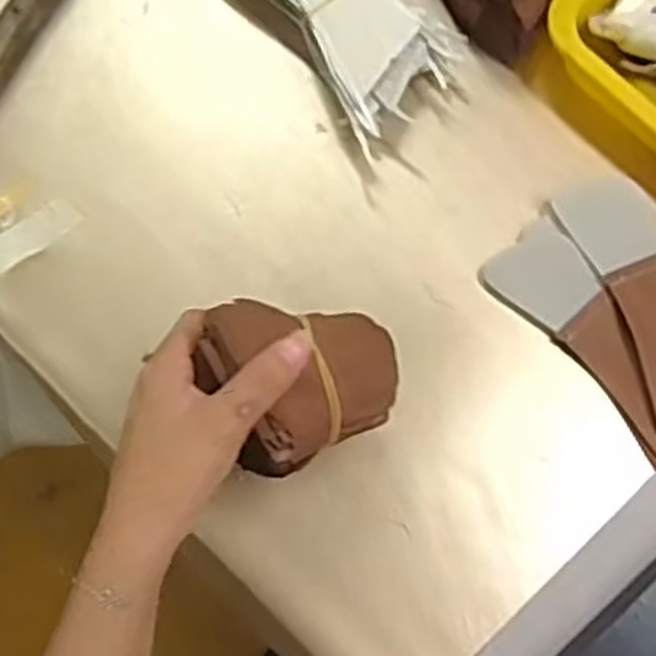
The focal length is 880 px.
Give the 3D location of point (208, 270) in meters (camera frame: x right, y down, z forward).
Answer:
(-0.073, -0.034, 0.549)

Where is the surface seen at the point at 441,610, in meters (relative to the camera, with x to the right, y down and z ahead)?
(0.064, 0.160, 0.484)

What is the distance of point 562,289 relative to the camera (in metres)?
0.540

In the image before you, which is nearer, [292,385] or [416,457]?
[292,385]

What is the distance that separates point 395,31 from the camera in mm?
552

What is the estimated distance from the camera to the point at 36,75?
585 millimetres

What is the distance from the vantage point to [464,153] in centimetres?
57.5

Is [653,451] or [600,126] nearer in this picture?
[653,451]

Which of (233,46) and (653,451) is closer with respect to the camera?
(653,451)

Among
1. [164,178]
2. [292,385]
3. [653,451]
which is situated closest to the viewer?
[292,385]

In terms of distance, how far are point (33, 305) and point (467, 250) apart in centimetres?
26.9

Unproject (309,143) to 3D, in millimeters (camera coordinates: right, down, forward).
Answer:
(-11, -115, 575)

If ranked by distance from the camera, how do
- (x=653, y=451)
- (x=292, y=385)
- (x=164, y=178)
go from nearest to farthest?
(x=292, y=385) < (x=653, y=451) < (x=164, y=178)

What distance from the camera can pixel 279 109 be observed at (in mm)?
583

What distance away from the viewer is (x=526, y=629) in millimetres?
481

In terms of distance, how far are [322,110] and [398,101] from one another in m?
0.053

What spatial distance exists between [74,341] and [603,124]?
1.172ft

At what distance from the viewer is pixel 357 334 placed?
0.450 m

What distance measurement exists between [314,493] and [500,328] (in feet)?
0.495

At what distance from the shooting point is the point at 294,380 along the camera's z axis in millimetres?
417

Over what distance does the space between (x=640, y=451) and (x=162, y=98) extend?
368 mm

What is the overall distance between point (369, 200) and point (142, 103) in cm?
15.8

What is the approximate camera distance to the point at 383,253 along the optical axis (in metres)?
0.553
